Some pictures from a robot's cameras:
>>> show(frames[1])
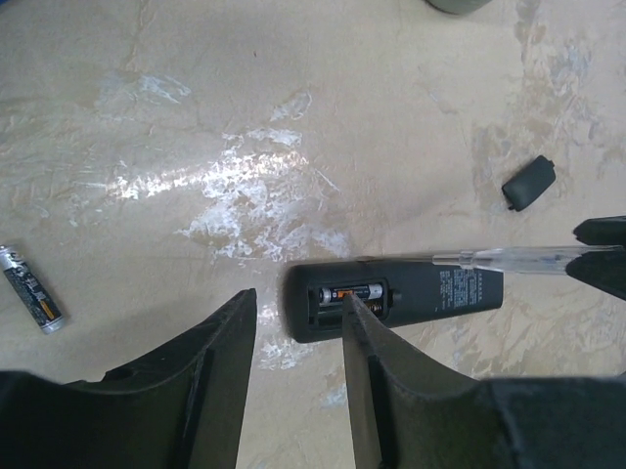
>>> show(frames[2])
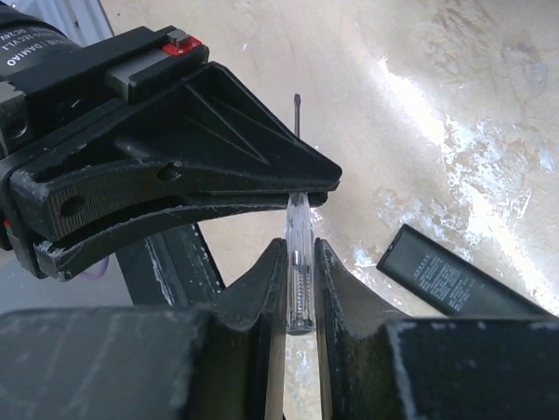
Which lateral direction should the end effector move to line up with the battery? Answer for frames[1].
Left

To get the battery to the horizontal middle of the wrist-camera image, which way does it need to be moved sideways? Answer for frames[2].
Left

